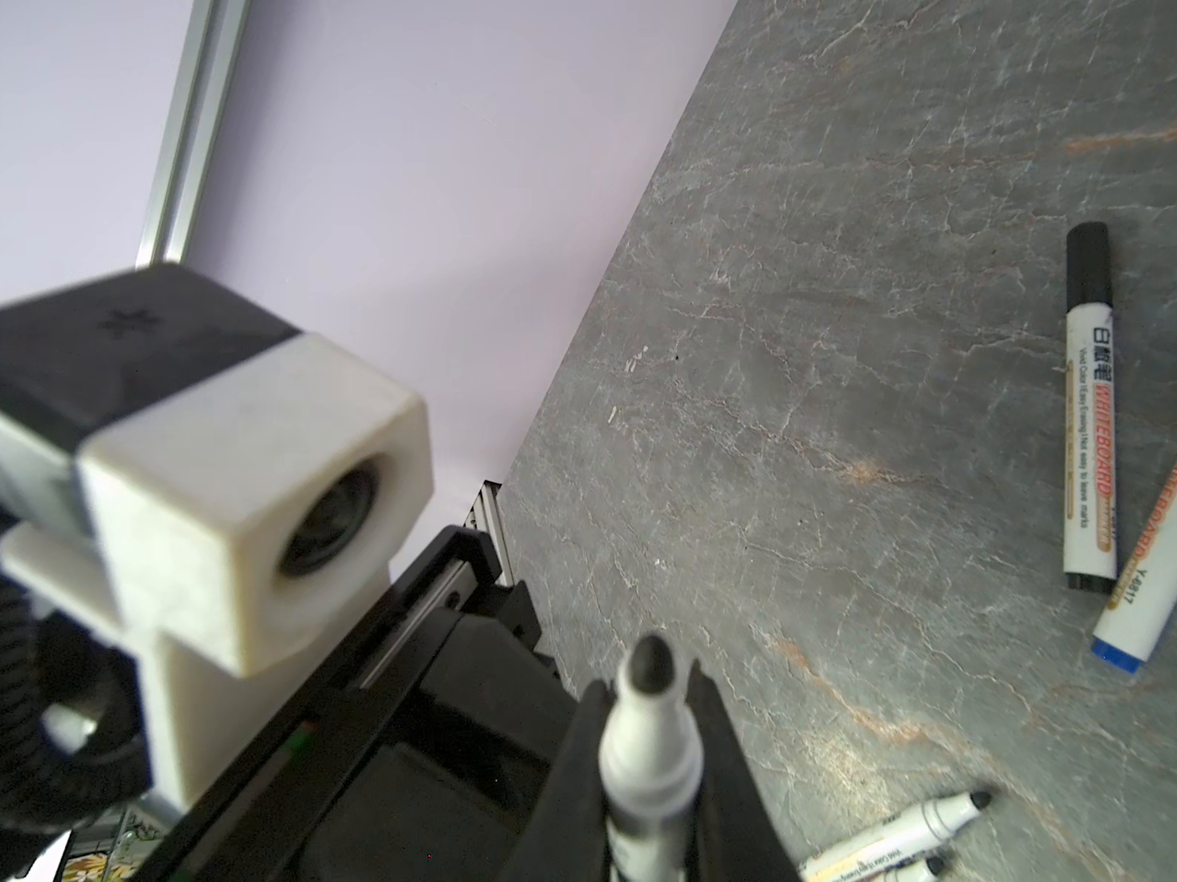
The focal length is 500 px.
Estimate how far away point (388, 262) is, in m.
0.533
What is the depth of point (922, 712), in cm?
21.4
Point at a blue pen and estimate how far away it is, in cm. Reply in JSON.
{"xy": [1150, 586], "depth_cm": 16.2}
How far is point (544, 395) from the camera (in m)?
0.672
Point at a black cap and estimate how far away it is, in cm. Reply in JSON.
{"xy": [1086, 243], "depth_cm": 20.2}
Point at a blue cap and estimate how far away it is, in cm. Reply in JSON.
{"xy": [1111, 653], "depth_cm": 16.6}
